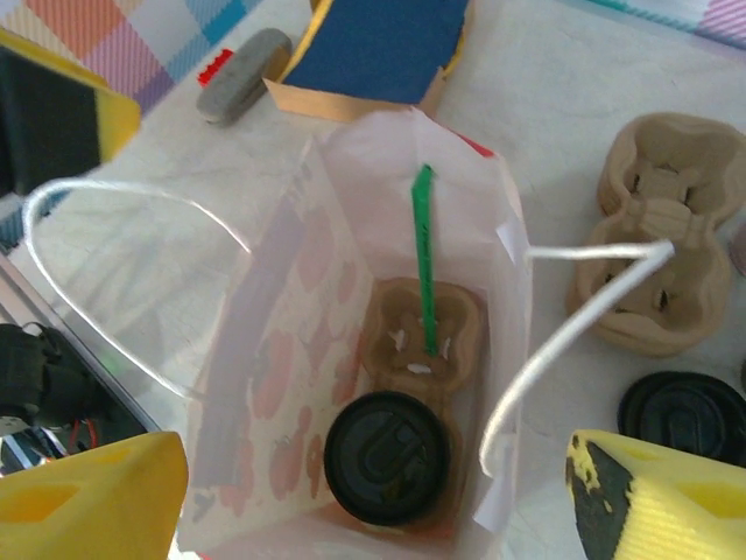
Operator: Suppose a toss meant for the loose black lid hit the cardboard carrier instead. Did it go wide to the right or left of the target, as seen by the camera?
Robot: left
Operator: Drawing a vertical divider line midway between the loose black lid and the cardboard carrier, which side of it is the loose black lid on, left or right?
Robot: right
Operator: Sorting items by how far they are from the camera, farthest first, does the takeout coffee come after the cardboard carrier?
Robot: yes
